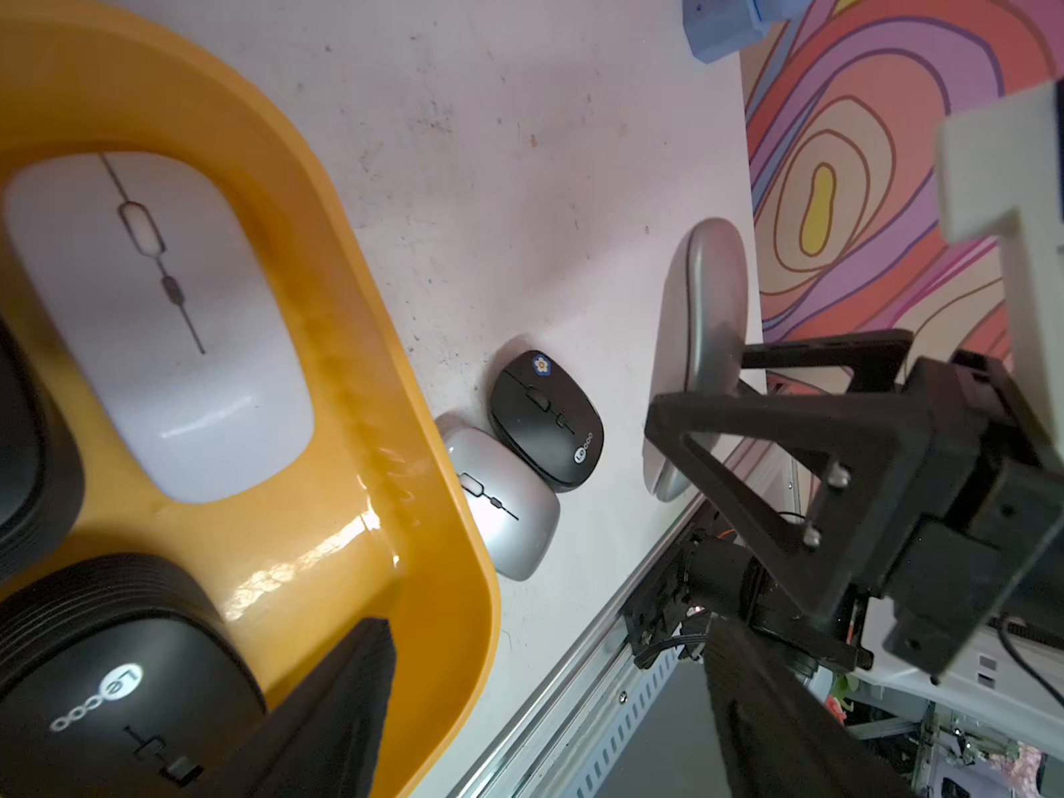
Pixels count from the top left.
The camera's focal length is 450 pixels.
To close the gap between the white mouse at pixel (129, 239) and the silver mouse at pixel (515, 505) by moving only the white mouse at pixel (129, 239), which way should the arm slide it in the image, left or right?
right
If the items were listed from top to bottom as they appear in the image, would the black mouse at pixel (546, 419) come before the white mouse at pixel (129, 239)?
no
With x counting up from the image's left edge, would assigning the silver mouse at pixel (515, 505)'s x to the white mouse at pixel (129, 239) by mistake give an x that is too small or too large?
too large
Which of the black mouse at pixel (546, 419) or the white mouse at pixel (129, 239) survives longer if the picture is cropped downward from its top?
the black mouse
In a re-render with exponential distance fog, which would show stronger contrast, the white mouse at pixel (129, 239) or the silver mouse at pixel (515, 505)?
the white mouse
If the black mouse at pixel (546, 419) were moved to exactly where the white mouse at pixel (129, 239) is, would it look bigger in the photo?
yes
